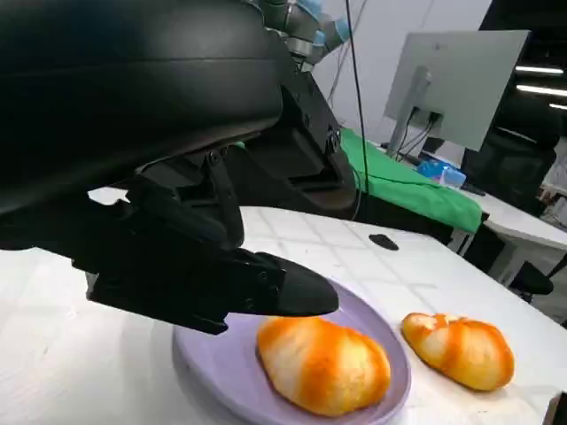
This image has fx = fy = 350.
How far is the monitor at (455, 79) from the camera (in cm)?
118.0
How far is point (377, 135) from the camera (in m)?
1.991
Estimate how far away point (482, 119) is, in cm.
102.7
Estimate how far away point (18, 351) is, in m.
0.220
